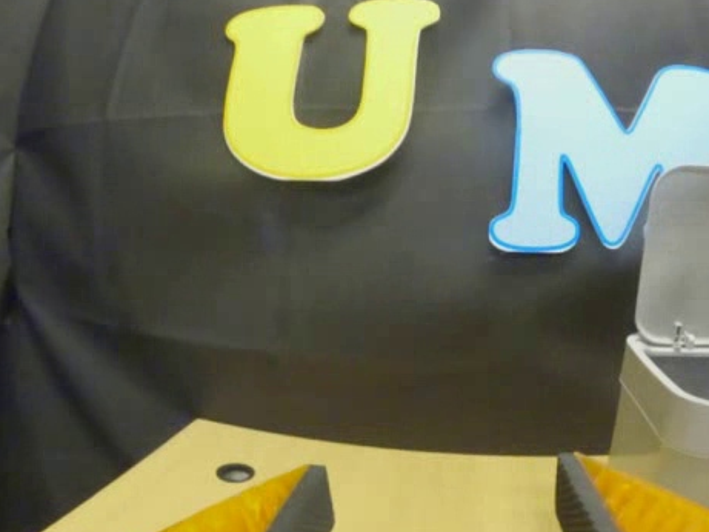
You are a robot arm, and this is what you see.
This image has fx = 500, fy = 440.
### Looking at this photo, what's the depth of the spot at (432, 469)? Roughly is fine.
The depth at the spot at (432, 469) is 28 inches.

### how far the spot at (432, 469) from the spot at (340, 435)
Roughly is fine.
Straight-line distance, the spot at (432, 469) to the spot at (340, 435): 7 inches.

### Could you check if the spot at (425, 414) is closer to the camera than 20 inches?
No.

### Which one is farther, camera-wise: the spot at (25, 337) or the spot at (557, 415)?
Between the spot at (25, 337) and the spot at (557, 415), the one lying at greater depth is the spot at (25, 337).

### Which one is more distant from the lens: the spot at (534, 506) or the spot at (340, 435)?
Given the spot at (534, 506) and the spot at (340, 435), the farther one from the lens is the spot at (340, 435).

